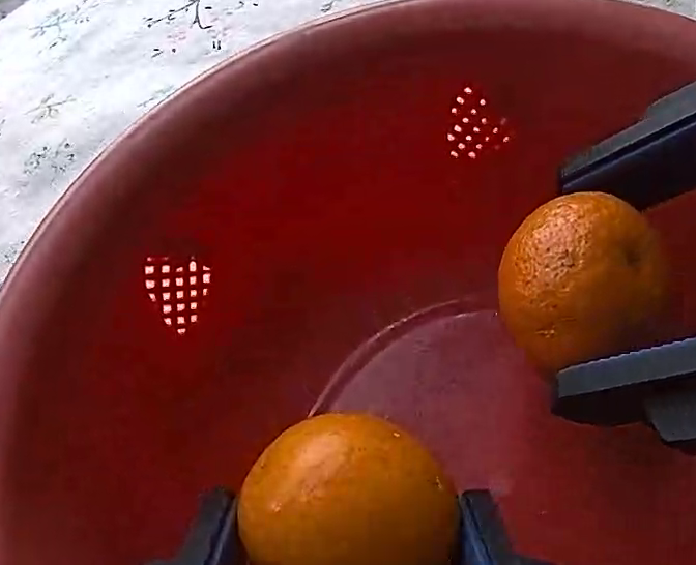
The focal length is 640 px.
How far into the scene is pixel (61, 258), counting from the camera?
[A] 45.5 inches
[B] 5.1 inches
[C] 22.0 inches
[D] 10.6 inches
B
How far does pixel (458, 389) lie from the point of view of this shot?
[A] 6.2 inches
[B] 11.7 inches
A
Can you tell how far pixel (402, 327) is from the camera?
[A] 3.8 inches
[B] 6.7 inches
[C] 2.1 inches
B
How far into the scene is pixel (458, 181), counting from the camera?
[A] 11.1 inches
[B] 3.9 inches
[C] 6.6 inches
C
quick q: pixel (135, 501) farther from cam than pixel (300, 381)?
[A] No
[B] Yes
A
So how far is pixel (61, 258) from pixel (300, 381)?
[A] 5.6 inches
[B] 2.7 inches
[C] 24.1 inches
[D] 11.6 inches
B
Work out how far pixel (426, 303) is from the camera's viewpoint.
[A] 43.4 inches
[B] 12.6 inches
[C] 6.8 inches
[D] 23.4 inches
C
